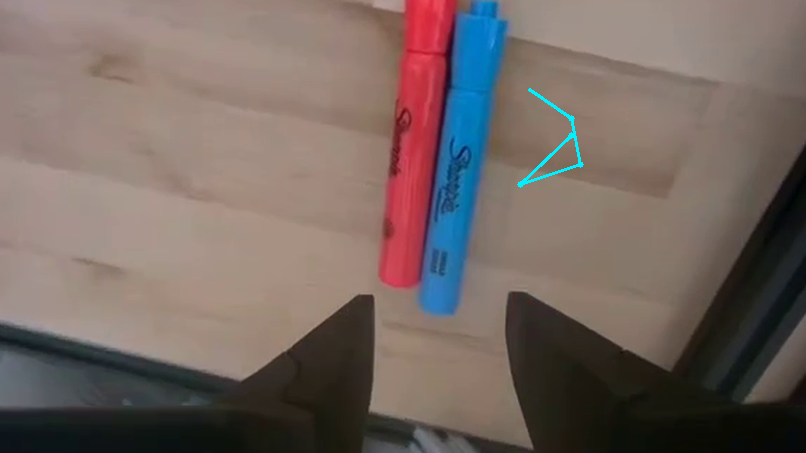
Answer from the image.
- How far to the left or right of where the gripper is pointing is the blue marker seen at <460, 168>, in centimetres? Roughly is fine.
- Right: 1 cm.
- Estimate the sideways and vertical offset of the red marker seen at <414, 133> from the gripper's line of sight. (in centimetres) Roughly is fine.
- Left: 1 cm, up: 3 cm.
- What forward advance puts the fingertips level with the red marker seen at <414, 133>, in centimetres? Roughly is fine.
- 7 cm.
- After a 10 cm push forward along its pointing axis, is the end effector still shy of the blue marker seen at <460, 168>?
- No.
